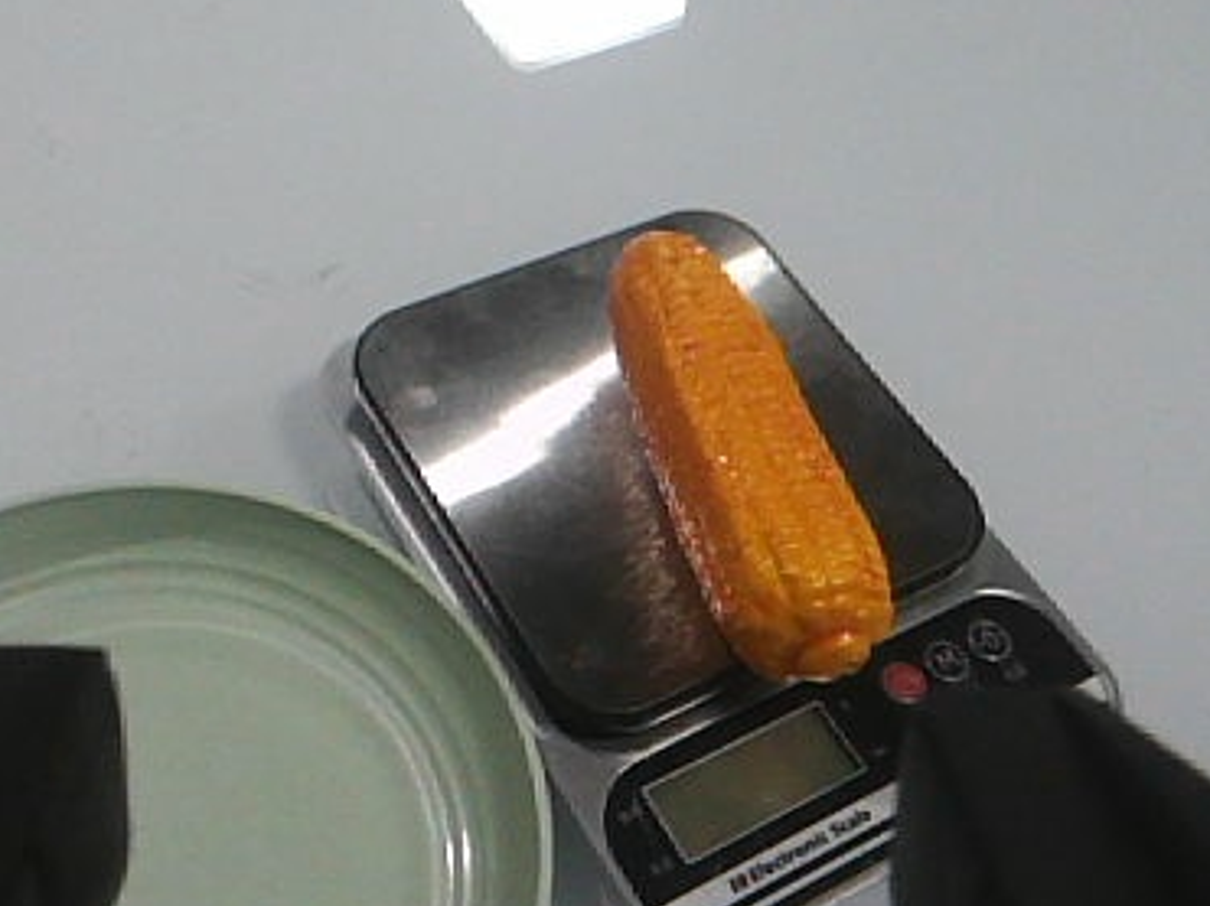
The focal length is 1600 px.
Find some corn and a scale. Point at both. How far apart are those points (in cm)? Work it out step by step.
Corn: pixel (768, 516), depth ≈ 37.7 cm
Scale: pixel (732, 793), depth ≈ 39.0 cm
Difference in the image plane ≈ 6.9 cm
Depth difference = 39.0 - 37.7 = 1.3 cm
Straight-line distance = sqrt(difference in the image plane^2 + depth difference^2) = sqrt(6.9^2 + 1.3^2) = 7.0 cm
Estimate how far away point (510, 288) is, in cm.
46.5
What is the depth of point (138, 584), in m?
0.42
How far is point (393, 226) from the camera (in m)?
0.53
